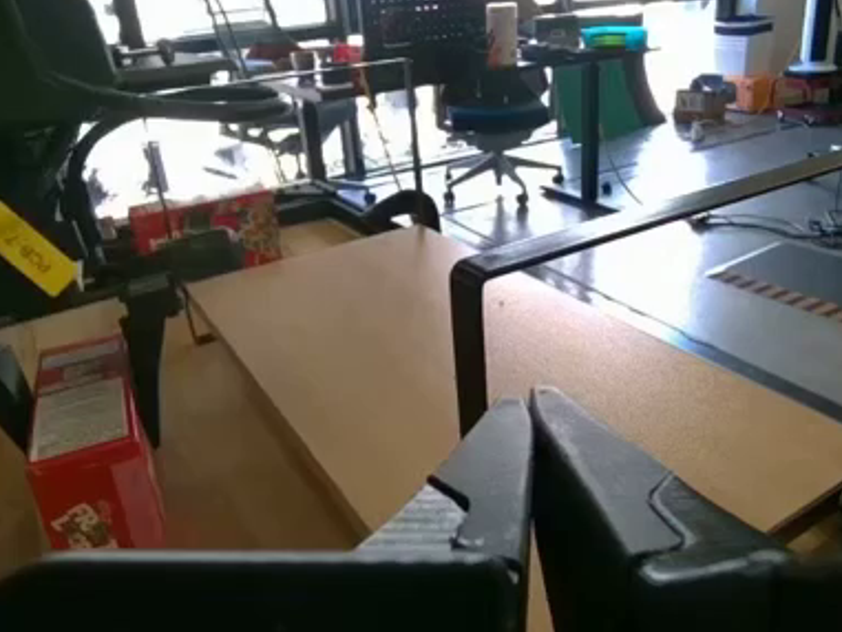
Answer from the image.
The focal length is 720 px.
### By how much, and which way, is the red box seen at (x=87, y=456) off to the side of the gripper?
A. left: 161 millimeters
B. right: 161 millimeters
A.

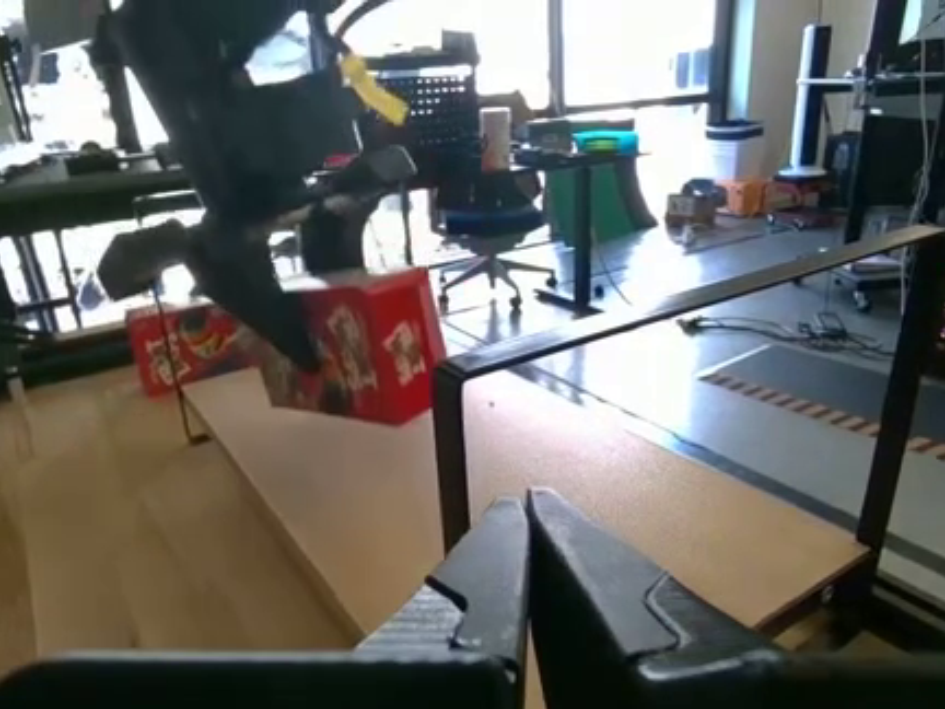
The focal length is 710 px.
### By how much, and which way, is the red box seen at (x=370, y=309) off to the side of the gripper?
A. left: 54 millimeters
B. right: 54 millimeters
A.

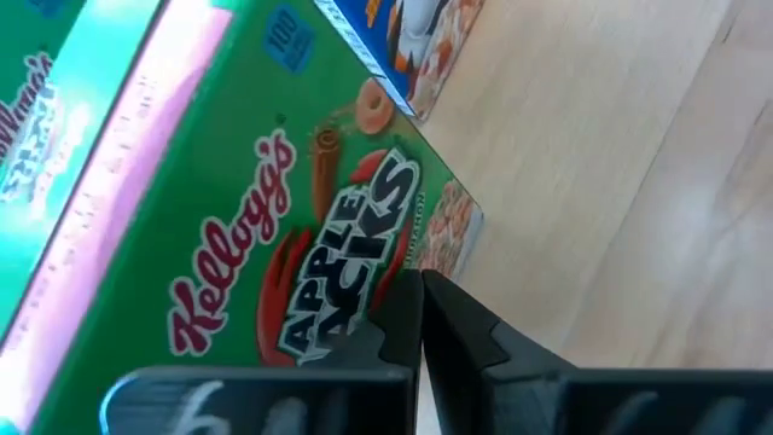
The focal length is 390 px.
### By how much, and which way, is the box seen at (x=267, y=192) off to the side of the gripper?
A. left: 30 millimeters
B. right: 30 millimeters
A.

